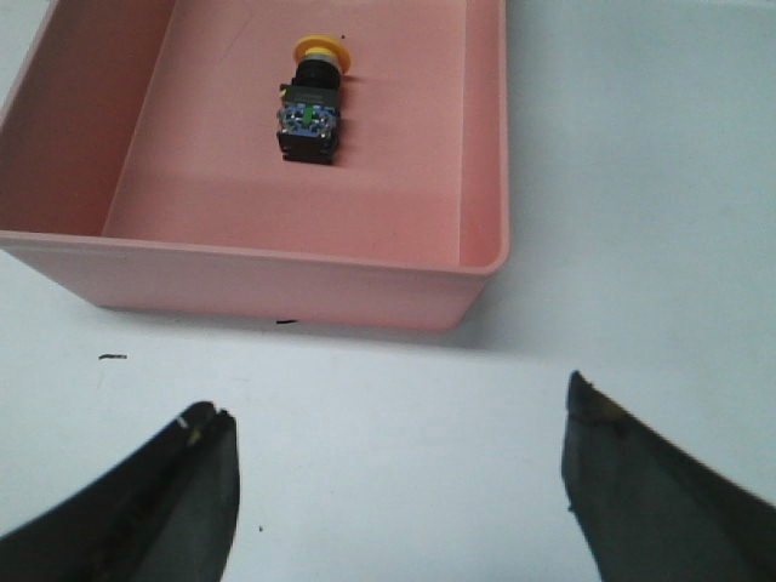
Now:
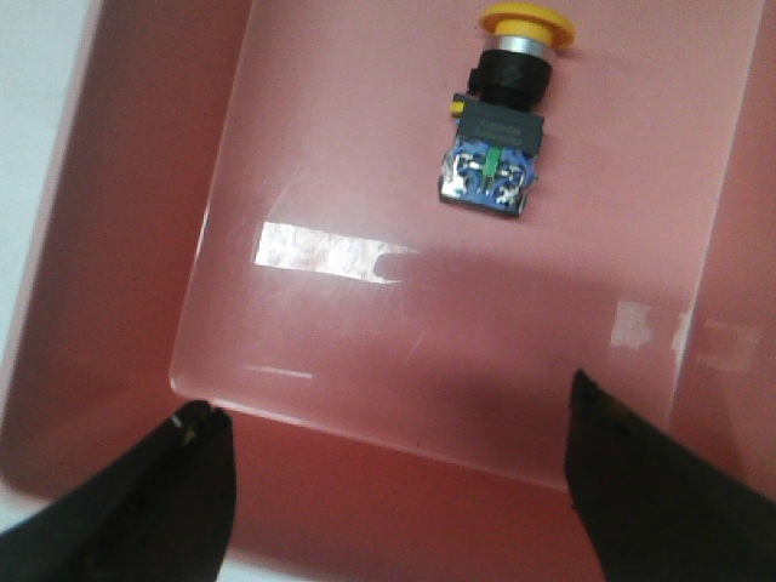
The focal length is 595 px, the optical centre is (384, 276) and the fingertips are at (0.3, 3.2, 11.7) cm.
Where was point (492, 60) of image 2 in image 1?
[302, 66]
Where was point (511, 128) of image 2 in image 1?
[319, 96]
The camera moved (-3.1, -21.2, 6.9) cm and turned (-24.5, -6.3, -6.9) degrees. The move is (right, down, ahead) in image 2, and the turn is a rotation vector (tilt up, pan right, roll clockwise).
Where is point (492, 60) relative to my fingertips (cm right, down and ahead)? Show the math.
Match in image 1: (302, 66)
Lens distortion: small
With the camera's turn undone = (302, 66) rotated by (24.5, 6.3, 6.9) degrees = (406, -301)
Shift in y = -301 - 60 = -361 px
Pixels from centre = -301 - 276 = -577 px
Depth = (focal length × move down - pixels from centre × move ahead) / shift = (595 × (-21.2) - (-577) × 6.9) / (-361) = (-12614 - (-3981.3)) / (-361) = -8632.7 / (-361) = 23.9 cm
Right of the camera = (x - centre x) × depth / focal length = (492 - 384) × 23.9 / 595 = 4.3 cm
Down from the camera = (y - centre y) × depth / focal length = (60 - 276) × 23.9 / 595 = -8.7 cm
From the fingertips = (right, down, depth) - fingertips = (4.3, -8.7, 23.9) - (0.3, 3.2, 11.7) = (4.0, -11.9, 12.2) cm
Between the fingers? no
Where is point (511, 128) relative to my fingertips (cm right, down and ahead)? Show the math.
Match in image 1: (319, 96)
Lens distortion: small
With the camera's turn undone = (319, 96) rotated by (24.5, 6.3, 6.9) degrees = (423, -250)
Shift in y = -250 - 128 = -378 px
Pixels from centre = -250 - 276 = -526 px
Depth = (focal length × move down - pixels from centre × move ahead) / shift = (595 × (-21.2) - (-526) × 6.9) / (-378) = (-12614 - (-3629.4)) / (-378) = -8984.6 / (-378) = 23.8 cm
Right of the camera = (x - centre x) × depth / focal length = (511 - 384) × 23.8 / 595 = 5.1 cm
Down from the camera = (y - centre y) × depth / focal length = (128 - 276) × 23.8 / 595 = -5.9 cm
From the fingertips = (right, down, depth) - fingertips = (5.1, -5.9, 23.8) - (0.3, 3.2, 11.7) = (4.8, -9.1, 12.1) cm
Between the fingers? no
